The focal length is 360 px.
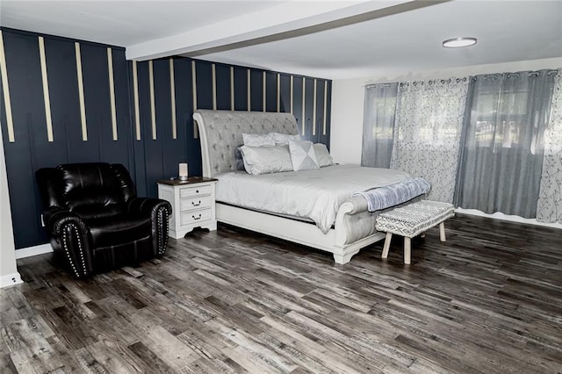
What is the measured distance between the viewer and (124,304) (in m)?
2.74

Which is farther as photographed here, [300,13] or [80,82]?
[80,82]

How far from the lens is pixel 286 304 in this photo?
2.77 m

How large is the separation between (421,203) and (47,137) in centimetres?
421

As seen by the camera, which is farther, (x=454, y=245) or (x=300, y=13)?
(x=454, y=245)

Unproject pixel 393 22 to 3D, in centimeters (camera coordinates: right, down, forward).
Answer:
(99, -144, 319)

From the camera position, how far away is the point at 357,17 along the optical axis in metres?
3.03

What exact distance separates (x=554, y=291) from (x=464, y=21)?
2398 mm

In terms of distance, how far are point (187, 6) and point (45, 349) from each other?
2.54 metres

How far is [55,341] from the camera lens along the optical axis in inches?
88.8

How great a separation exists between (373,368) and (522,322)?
1.26m

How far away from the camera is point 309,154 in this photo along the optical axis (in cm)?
517

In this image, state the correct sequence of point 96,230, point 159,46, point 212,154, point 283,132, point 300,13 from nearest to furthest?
point 300,13
point 96,230
point 159,46
point 212,154
point 283,132

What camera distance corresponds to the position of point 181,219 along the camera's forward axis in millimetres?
4379

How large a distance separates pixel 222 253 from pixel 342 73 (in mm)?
3923

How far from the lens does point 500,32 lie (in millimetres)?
3473

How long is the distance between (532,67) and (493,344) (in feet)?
14.1

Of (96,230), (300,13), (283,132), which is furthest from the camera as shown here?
(283,132)

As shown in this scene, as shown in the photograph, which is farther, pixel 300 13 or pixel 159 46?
pixel 159 46

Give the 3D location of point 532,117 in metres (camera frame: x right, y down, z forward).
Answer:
(3.44, -0.95, 4.98)

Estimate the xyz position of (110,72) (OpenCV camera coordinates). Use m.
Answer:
(-1.96, -1.31, 4.17)

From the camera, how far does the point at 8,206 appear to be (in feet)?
9.82

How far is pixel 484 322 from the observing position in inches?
99.3
